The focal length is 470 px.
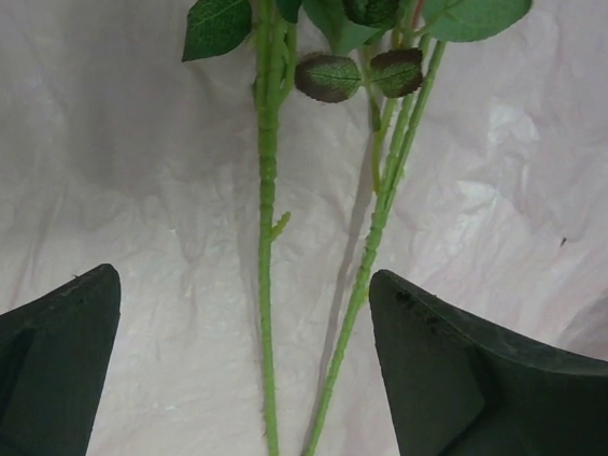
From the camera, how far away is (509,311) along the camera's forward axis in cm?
29.0

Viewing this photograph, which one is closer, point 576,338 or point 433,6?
point 433,6

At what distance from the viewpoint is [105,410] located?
0.198 m

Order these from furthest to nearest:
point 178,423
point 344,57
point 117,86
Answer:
point 178,423, point 344,57, point 117,86

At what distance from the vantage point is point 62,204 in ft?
0.494

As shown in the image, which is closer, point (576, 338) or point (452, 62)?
point (452, 62)

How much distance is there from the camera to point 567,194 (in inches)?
10.38

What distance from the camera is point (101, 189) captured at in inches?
6.10

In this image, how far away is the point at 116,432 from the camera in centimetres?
20.6

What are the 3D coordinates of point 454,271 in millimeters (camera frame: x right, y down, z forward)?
(79, 23, 257)

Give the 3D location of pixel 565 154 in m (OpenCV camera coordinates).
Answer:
(0.133, -0.038, 0.253)

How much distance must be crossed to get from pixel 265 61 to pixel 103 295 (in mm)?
87

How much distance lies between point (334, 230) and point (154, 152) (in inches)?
3.49

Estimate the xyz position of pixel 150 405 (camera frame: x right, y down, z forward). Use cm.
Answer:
(-7.1, 8.2, 20.8)

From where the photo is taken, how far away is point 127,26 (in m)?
0.139

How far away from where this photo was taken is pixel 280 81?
0.500ft

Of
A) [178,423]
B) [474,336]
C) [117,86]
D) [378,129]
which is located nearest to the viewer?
[474,336]

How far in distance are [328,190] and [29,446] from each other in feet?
0.477

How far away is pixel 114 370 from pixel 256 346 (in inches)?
2.58

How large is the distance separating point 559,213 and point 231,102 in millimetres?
196

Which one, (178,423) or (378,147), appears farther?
(178,423)

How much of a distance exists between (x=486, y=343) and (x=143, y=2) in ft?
0.435

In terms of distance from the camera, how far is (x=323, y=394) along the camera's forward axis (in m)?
0.253
